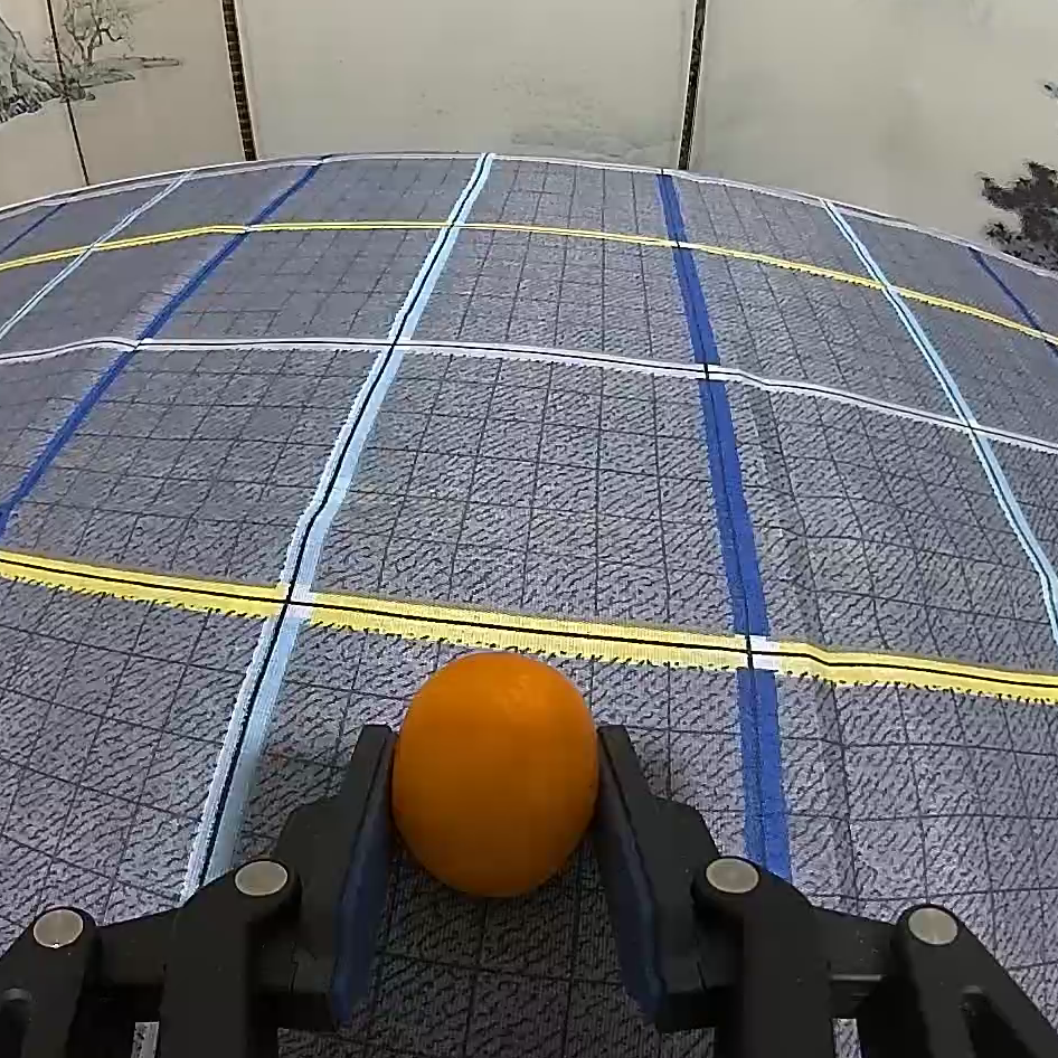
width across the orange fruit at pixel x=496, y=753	0.031 m.
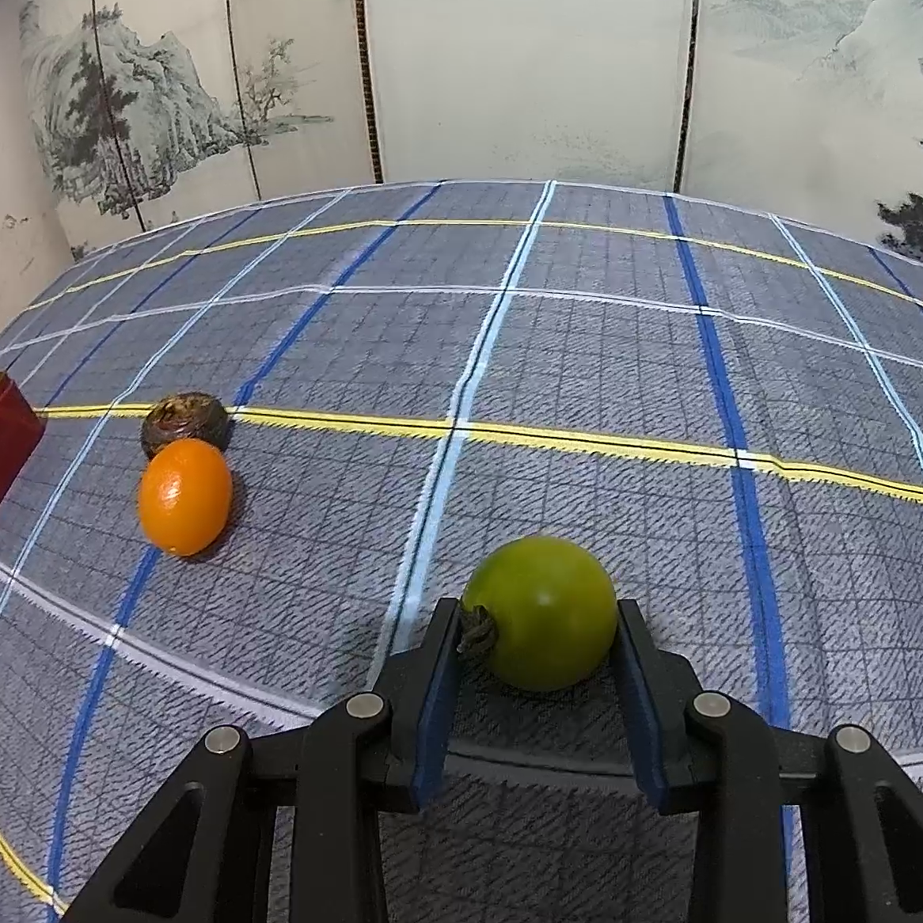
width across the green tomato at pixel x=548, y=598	0.028 m.
